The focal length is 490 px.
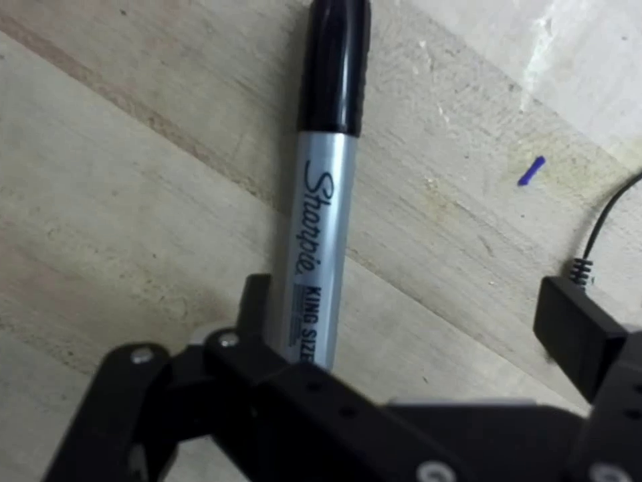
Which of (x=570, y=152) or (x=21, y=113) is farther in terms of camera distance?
(x=570, y=152)

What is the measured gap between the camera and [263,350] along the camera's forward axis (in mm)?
112

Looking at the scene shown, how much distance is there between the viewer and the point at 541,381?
20.7 centimetres

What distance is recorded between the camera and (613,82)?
7.67 inches

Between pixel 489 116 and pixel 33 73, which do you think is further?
pixel 489 116

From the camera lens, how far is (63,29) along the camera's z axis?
0.168 m

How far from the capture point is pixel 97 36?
0.169 m

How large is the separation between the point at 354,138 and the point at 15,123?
11.8 cm

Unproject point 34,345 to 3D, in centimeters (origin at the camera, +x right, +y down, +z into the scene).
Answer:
(-10.6, 3.9, 17.9)

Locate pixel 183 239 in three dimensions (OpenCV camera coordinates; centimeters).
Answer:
(-5.1, -0.1, 18.1)

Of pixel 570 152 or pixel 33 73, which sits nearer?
pixel 33 73

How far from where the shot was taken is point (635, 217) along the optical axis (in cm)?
20.3

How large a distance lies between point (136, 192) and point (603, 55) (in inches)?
7.31

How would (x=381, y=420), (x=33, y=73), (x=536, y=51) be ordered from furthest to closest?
(x=536, y=51) > (x=33, y=73) > (x=381, y=420)

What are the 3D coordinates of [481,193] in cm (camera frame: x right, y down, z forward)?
(6.3, -1.8, 19.3)

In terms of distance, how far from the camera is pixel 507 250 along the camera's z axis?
0.198 metres

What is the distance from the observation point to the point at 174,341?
7.30 inches

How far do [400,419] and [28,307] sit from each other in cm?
15.1

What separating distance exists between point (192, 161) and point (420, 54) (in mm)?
93

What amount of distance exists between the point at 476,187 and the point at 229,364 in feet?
0.419

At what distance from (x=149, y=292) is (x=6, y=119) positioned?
0.077m

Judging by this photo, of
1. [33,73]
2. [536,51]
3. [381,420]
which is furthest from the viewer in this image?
[536,51]

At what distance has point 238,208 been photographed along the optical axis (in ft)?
0.598
